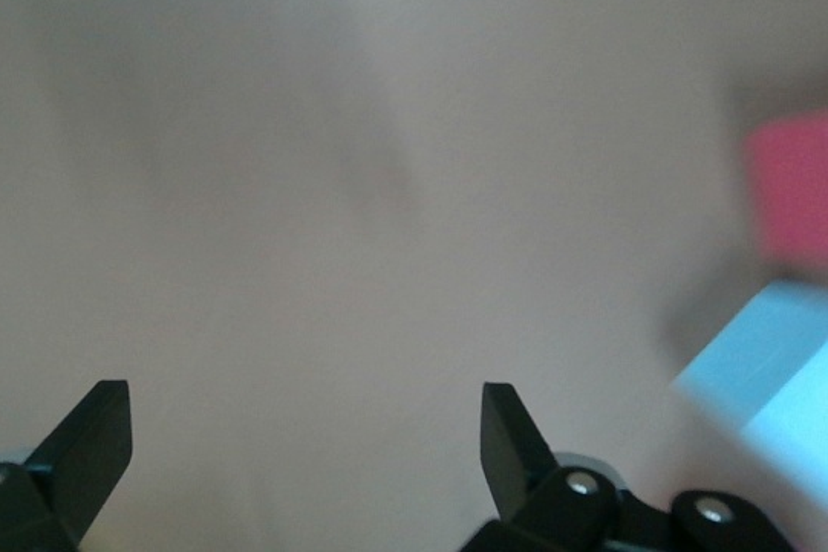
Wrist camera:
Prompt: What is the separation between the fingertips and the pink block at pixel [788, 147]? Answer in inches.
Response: It measures 9.4 inches.

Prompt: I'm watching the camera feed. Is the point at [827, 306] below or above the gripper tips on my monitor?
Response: In the image, the point at [827, 306] is above the gripper tips.

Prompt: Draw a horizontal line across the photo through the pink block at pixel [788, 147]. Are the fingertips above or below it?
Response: The fingertips appear below the pink block at pixel [788, 147] in the photo.

